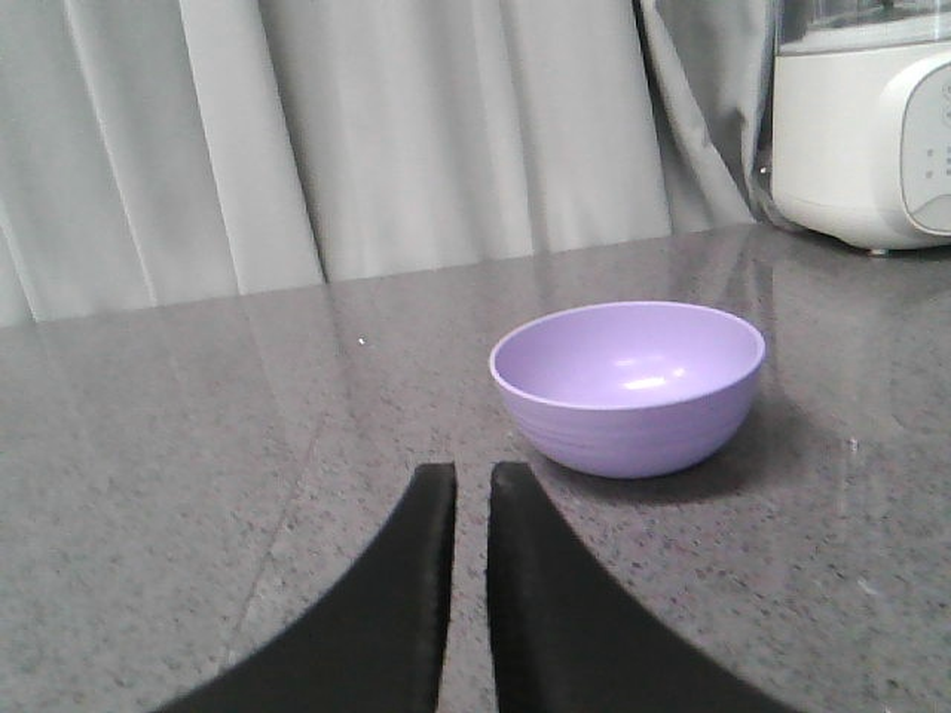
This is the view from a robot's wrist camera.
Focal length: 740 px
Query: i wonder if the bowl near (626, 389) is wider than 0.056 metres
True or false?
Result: True
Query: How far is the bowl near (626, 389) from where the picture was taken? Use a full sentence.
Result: The distance between the camera and the bowl near (626, 389) comes out to 0.414 metres.
